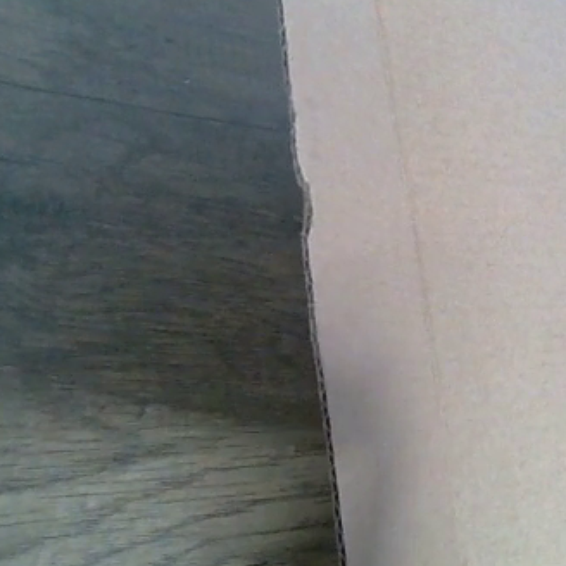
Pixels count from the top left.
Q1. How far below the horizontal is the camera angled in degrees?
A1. ~56°

